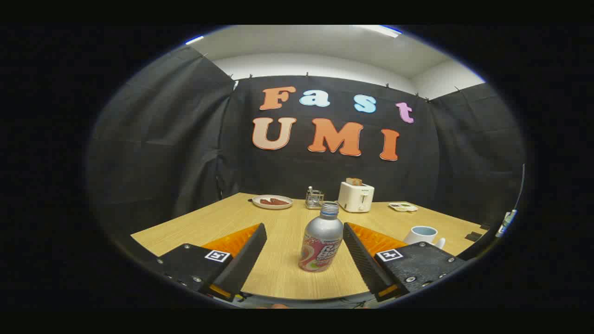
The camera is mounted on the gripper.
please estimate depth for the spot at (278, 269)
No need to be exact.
approximately 22 centimetres
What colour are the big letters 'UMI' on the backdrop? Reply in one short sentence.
The letters are orange.
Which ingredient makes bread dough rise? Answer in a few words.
Yeast
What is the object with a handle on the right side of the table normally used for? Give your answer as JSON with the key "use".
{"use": "holding drinks such as coffee or tea"}
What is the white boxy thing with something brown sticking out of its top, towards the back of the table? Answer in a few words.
A toaster with bread
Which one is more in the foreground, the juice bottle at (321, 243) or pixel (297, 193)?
the juice bottle at (321, 243)
